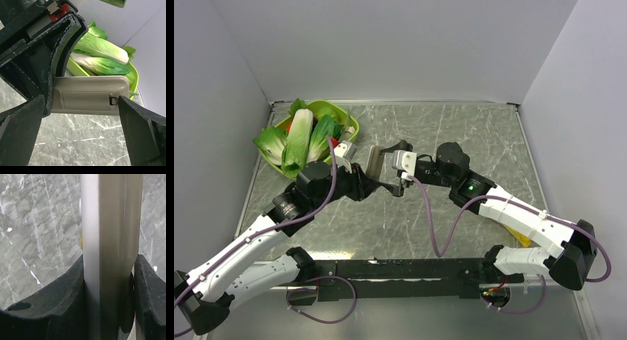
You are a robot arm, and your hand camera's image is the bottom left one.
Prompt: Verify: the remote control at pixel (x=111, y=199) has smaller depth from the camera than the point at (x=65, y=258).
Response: Yes.

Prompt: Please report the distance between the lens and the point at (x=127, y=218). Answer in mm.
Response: 93 millimetres.

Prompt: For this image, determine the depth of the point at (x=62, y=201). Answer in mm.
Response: 423 millimetres.

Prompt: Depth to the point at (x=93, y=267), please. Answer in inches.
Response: 3.9 inches.

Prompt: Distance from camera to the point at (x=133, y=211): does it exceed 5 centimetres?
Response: Yes.

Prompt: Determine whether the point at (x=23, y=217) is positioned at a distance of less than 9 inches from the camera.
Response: No.

